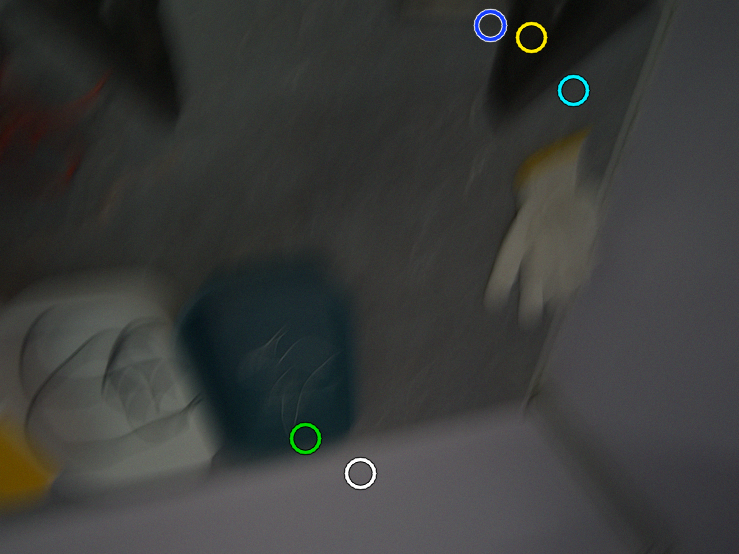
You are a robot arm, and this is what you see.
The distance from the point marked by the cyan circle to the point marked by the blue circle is four inches.
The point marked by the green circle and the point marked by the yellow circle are seventeen inches apart.
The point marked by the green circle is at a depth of sixteen inches.
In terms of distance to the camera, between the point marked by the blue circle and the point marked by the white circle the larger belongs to the point marked by the white circle.
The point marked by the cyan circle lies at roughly twelve inches from the camera.
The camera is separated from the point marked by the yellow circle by three inches.
